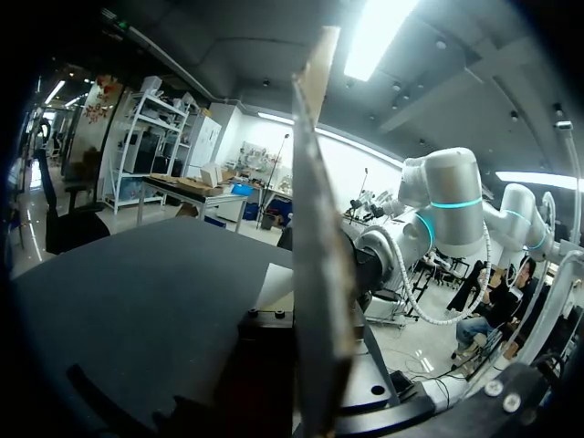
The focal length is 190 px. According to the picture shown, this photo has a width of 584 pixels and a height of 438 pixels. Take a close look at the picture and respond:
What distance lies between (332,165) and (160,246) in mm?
4519

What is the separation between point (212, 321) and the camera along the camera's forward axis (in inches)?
10.47

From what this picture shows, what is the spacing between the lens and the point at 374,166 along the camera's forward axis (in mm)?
4539

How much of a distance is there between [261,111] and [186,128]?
187.9 centimetres

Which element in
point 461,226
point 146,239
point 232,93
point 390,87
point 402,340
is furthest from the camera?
point 232,93

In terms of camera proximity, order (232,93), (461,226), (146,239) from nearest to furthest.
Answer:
(461,226)
(146,239)
(232,93)

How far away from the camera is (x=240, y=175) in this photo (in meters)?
4.46

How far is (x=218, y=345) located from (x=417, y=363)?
1745 millimetres

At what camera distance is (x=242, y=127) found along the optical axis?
4.33 meters

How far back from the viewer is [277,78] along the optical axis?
331.0 centimetres

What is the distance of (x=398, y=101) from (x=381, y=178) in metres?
2.19

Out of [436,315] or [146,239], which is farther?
[436,315]

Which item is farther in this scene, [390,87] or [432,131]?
[432,131]

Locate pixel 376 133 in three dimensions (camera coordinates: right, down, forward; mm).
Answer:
(1905, -2318, 4166)

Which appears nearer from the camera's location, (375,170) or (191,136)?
(191,136)

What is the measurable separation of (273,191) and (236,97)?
263.9 cm

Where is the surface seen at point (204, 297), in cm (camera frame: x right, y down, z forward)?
(-18.2, 13.7, 31.5)

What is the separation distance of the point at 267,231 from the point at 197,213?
187.5 centimetres

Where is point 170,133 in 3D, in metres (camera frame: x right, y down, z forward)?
(-2.292, -1.624, 2.517)

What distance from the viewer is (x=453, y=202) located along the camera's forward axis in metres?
0.25

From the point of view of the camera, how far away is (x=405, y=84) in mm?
2182

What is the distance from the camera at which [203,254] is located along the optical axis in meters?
0.47

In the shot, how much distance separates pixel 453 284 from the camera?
369.6 centimetres
